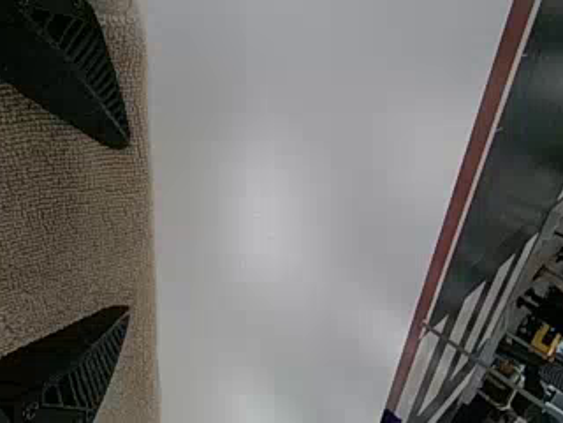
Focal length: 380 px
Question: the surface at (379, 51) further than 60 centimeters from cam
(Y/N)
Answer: N

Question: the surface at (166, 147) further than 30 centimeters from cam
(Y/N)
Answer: N

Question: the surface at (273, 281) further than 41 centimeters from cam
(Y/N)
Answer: N

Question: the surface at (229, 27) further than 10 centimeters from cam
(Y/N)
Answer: Y

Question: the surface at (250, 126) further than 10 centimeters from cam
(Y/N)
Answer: Y

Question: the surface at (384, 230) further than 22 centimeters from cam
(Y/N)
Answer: Y

